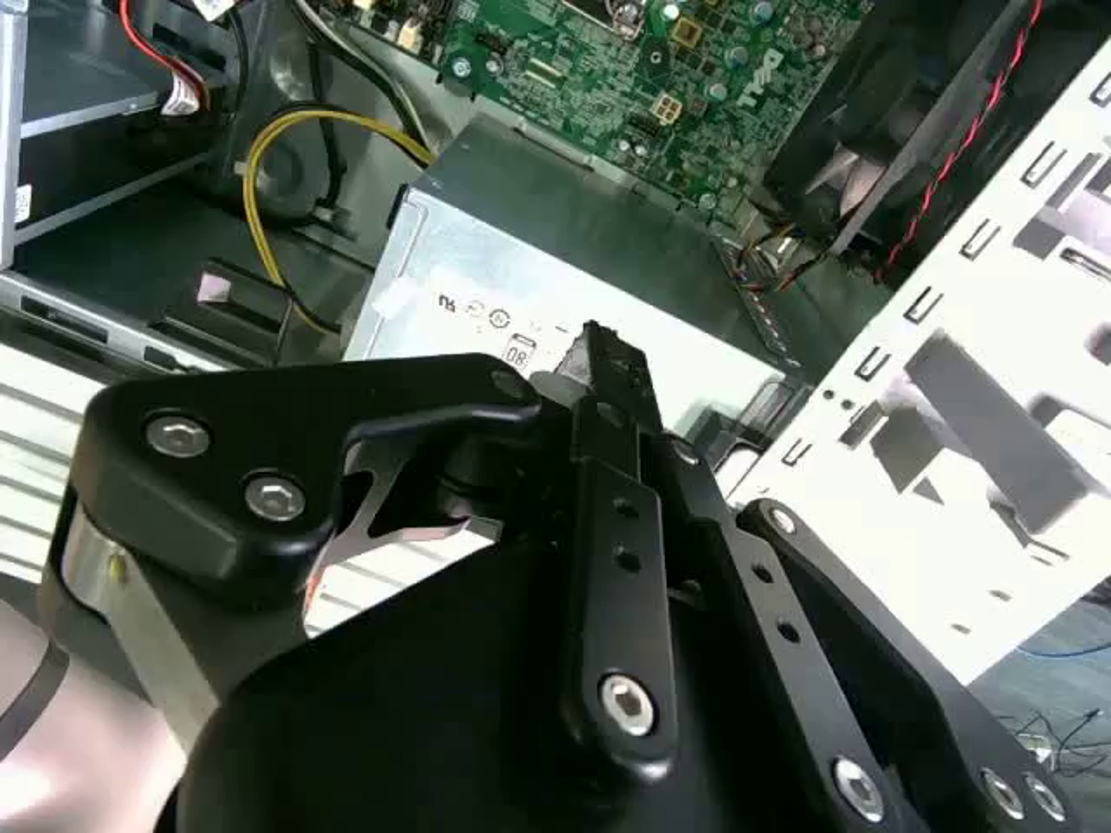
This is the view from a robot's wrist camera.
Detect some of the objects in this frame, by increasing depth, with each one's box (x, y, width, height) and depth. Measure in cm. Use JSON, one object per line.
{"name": "thin black cable", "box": [227, 7, 23, 113], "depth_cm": 27.4}
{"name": "yellow cable", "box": [243, 108, 191, 227], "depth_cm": 27.7}
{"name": "green motherboard", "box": [434, 0, 437, 224], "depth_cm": 30.9}
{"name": "thin black cable", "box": [307, 42, 40, 168], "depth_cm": 34.6}

